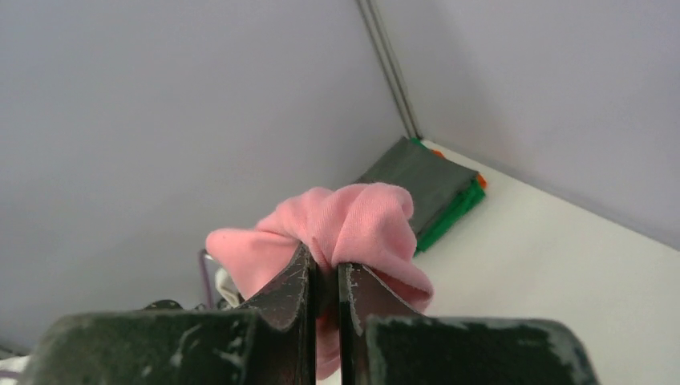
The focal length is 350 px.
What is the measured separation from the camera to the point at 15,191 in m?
0.588

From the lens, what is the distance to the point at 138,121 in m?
0.638

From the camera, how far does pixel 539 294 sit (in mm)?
559

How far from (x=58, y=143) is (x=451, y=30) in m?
0.718

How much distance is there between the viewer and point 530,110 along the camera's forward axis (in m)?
0.594

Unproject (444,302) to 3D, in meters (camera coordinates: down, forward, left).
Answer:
(0.192, 0.615, -0.186)

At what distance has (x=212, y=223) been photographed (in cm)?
80.5

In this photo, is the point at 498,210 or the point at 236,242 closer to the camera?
the point at 236,242

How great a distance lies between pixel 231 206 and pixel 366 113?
1.343ft

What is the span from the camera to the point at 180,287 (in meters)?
0.833

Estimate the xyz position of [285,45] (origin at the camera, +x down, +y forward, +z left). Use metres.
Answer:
(-0.310, 0.715, 0.113)

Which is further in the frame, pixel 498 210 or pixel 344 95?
pixel 344 95

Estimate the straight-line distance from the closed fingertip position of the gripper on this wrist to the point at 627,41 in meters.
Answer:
0.474

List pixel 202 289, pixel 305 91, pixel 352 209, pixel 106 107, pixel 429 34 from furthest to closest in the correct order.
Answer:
pixel 202 289 → pixel 305 91 → pixel 429 34 → pixel 106 107 → pixel 352 209

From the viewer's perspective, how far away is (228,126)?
72.9cm

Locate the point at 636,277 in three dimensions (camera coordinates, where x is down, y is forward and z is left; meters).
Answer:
(0.126, 0.519, -0.448)

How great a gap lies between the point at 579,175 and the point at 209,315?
709mm

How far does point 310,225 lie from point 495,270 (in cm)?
58.5

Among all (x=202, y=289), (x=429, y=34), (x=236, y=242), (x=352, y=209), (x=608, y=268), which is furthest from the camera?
(x=202, y=289)

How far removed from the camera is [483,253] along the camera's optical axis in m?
0.649

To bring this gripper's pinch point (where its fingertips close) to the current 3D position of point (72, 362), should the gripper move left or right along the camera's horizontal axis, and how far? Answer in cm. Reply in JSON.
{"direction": "left", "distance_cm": 2.0}

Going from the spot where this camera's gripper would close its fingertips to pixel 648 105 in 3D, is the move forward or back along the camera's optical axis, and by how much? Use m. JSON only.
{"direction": "forward", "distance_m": 0.285}

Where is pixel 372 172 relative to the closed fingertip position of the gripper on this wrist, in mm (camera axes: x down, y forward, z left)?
(-73, 683, -81)

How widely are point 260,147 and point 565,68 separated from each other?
588mm

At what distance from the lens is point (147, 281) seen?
784mm

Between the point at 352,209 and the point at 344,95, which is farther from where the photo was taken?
the point at 344,95

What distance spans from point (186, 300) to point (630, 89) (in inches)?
37.45
